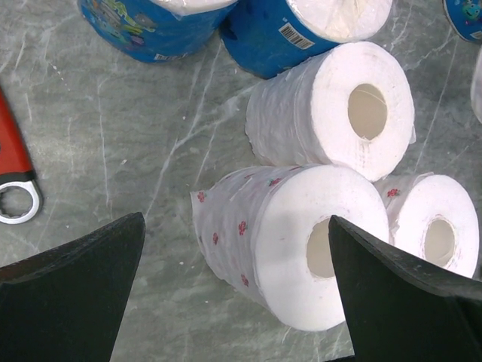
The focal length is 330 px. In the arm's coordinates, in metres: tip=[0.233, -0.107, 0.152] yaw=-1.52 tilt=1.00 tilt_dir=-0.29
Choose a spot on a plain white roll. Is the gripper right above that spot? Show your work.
Plain white roll: pixel (341, 20)
Where the gripper would land: (163, 206)
Offset right in the image ≈ 0.095 m
Offset up in the image ≈ 0.132 m
Image right, in the arm's axes = (cos(yaw), sin(yaw)) = (cos(-1.52), sin(-1.52)) = (0.051, -0.999)
Image up, in the arm's axes = (-sin(yaw), cos(yaw)) = (0.999, 0.051)
Move = offset right · image right + offset up · image up = 0.095 · (0.051, -0.999) + 0.132 · (0.999, 0.051) = (0.137, -0.088) m
Goal = tip + move = (0.233, -0.107) + (0.137, -0.088) = (0.370, -0.195) m
Distance to move = √(0.137² + (-0.088)²) = 0.163 m
Lined up (within 0.02 m)? 0.163 ≥ 0.02, so no
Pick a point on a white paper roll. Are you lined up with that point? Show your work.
White paper roll: pixel (330, 112)
Where the gripper would land: (163, 206)
Offset right in the image ≈ 0.088 m
Offset up in the image ≈ 0.069 m
Image right, in the arm's axes = (cos(yaw), sin(yaw)) = (cos(-1.52), sin(-1.52)) = (0.051, -0.999)
Image up, in the arm's axes = (-sin(yaw), cos(yaw)) = (0.999, 0.051)
Move = offset right · image right + offset up · image up = 0.088 · (0.051, -0.999) + 0.069 · (0.999, 0.051) = (0.073, -0.084) m
Goal = tip + move = (0.233, -0.107) + (0.073, -0.084) = (0.306, -0.191) m
Distance to move = √(0.073² + (-0.084)²) = 0.111 m
Lined up (within 0.02 m)? 0.111 ≥ 0.02, so no
